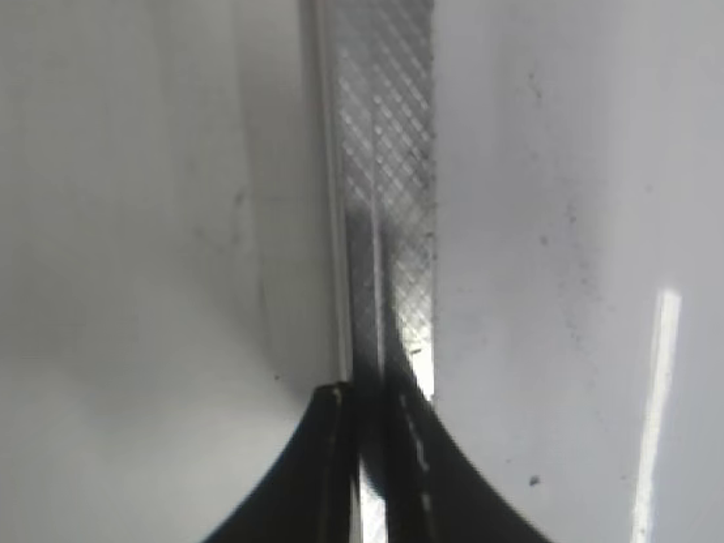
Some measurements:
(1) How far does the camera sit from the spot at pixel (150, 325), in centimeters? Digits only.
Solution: 11.0
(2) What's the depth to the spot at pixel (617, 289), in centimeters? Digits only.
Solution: 12.5
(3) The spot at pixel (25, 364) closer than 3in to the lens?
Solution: nope
